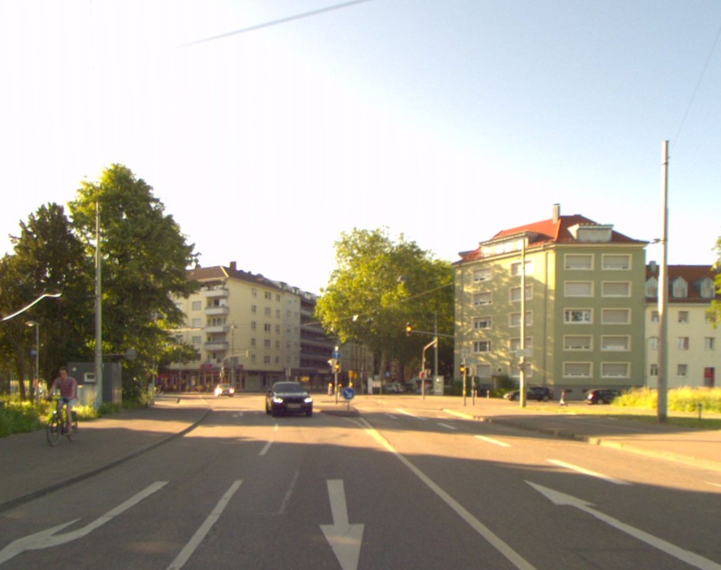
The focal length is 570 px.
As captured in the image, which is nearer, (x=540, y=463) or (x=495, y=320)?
(x=540, y=463)

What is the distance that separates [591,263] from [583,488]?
59.4 meters

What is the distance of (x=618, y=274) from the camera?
213 feet

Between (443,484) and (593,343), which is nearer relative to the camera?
(443,484)

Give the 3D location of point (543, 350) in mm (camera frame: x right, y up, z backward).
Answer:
(19867, -7428, -64323)

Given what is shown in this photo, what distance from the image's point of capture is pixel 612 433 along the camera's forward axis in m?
20.2

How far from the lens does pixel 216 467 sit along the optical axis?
1110cm

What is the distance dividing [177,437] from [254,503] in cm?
1000

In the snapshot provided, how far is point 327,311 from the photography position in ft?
236

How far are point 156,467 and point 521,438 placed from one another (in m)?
13.7

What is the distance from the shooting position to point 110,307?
34.2 m

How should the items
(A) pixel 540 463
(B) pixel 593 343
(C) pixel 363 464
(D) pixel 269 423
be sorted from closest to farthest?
(C) pixel 363 464, (A) pixel 540 463, (D) pixel 269 423, (B) pixel 593 343

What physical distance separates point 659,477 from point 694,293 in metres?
62.6

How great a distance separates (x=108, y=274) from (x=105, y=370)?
7.41 metres

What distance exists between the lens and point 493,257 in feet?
233

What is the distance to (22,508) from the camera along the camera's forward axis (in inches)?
284

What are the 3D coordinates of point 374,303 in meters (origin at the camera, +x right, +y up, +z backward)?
(1.52, -2.58, -73.28)

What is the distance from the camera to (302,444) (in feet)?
49.1

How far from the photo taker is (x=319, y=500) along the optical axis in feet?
28.0

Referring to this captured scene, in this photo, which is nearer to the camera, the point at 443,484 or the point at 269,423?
the point at 443,484

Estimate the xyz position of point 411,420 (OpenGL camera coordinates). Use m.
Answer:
(2.53, -6.90, -28.56)

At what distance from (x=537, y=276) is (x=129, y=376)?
46.8 meters

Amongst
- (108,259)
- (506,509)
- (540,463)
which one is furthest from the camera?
(108,259)
